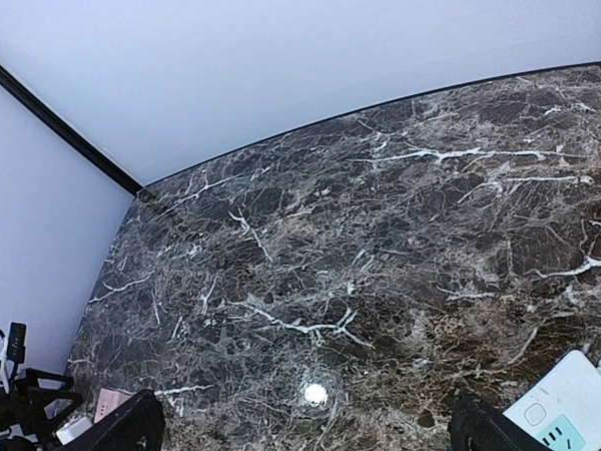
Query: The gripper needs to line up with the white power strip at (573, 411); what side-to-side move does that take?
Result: 20.1 cm to the right or so.
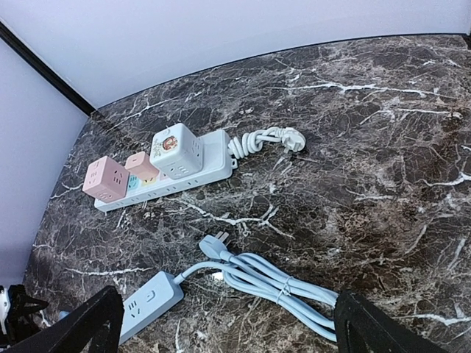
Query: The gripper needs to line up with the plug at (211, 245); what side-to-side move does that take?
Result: 2.2 cm to the left or so.
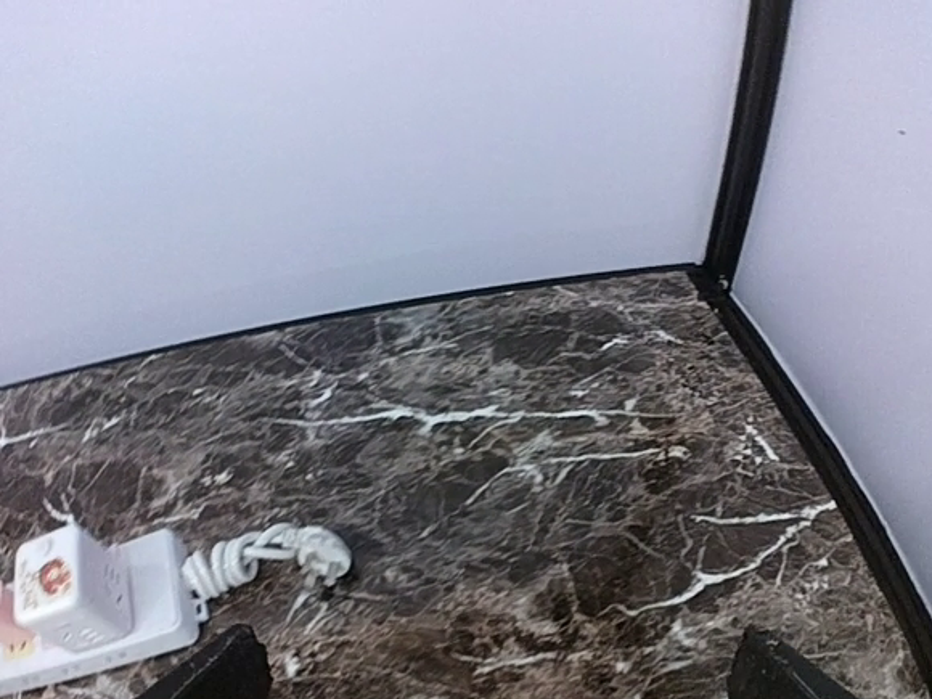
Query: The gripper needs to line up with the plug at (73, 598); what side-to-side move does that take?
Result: 23.4 cm to the left or so.
